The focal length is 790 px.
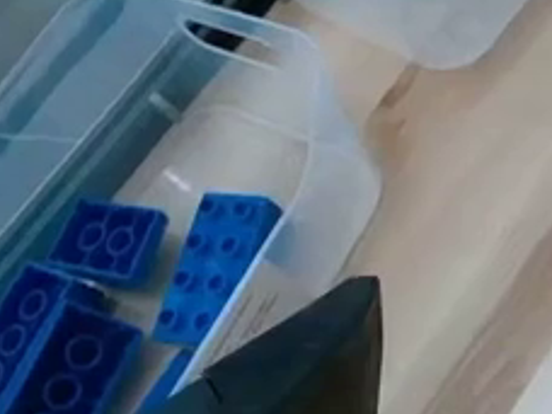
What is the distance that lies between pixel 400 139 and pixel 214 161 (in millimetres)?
93

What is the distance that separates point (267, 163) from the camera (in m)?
0.373

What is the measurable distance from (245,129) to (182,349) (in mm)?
110

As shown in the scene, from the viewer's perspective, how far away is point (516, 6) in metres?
0.341

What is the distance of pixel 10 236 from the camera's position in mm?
394

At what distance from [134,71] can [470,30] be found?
157 mm

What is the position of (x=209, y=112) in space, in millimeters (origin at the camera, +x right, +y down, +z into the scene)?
(-30, -46, 404)

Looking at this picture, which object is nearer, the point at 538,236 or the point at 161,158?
the point at 538,236

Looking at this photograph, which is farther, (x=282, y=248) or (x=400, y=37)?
(x=400, y=37)

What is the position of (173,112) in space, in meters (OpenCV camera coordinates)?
(-0.047, -0.046, 0.407)

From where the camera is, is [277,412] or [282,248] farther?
[282,248]

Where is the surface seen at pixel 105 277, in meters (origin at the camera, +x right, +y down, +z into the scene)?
(-0.067, 0.029, 0.355)

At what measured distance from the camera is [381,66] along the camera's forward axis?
0.370 metres

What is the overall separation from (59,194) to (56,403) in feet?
0.332

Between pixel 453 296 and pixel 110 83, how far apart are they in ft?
0.619

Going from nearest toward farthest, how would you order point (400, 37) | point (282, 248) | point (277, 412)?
1. point (277, 412)
2. point (282, 248)
3. point (400, 37)

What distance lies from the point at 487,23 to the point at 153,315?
0.192m

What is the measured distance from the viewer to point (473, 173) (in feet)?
1.053

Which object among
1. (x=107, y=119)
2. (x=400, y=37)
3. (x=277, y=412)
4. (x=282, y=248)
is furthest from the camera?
(x=107, y=119)

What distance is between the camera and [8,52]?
203.2 centimetres

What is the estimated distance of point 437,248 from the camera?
31.4 centimetres

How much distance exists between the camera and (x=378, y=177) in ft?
1.116

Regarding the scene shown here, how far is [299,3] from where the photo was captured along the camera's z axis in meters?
0.413
